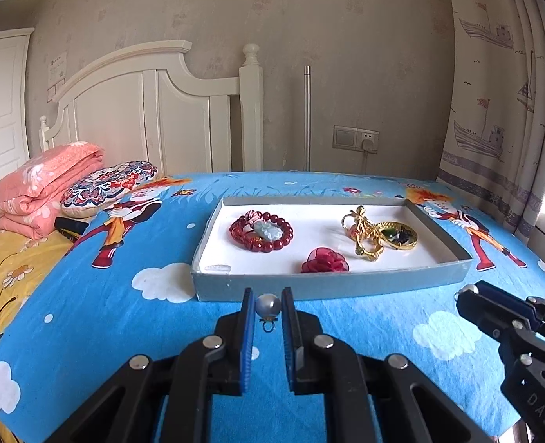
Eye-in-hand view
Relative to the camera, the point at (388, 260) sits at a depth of 254 mm.
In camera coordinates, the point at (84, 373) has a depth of 115 mm.
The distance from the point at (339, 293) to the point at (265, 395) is 110 mm.
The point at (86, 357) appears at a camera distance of 129 mm.
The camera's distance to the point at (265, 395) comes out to 124 mm.
